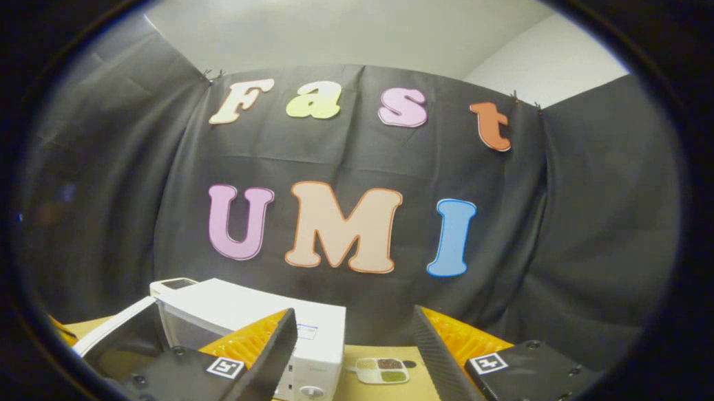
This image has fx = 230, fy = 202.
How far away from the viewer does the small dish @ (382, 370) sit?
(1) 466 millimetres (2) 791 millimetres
1
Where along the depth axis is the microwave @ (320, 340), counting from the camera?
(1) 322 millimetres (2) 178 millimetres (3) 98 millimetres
1
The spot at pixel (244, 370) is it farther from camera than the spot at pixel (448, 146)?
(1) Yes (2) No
2
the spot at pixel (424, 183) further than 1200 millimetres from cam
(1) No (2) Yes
1
